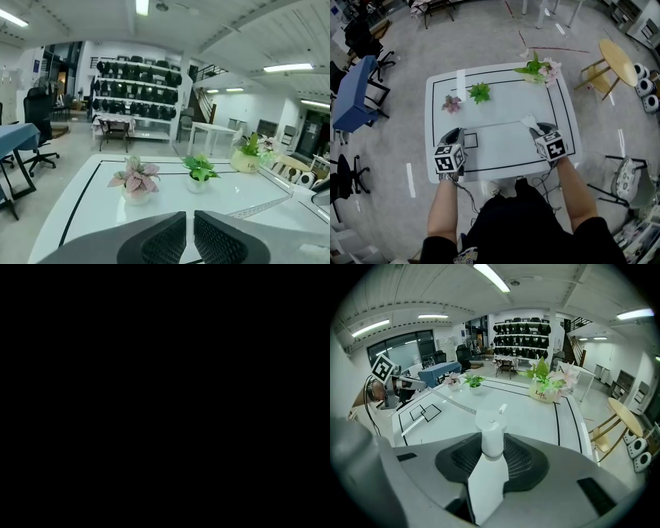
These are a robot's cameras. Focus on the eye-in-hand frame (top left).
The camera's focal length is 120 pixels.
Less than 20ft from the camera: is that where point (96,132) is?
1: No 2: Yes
2: Yes
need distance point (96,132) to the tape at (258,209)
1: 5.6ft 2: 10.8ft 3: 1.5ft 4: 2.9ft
2: 10.8ft
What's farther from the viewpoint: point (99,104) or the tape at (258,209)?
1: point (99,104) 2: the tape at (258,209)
1: point (99,104)
